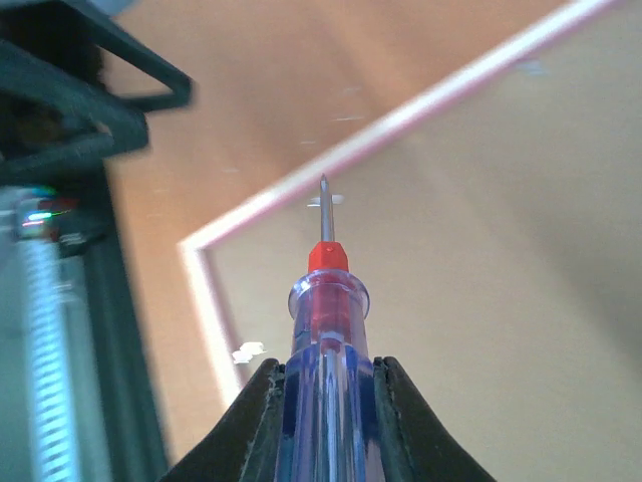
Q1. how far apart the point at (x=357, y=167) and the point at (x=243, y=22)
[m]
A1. Approximately 0.255 m.

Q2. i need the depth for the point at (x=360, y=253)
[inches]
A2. Approximately 12.0 in.

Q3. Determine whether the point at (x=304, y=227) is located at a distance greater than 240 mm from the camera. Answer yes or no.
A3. Yes.

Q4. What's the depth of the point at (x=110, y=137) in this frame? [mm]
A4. Approximately 171 mm.

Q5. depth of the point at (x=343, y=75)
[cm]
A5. Approximately 37.2 cm.

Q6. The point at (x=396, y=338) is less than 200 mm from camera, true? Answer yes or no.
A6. No.

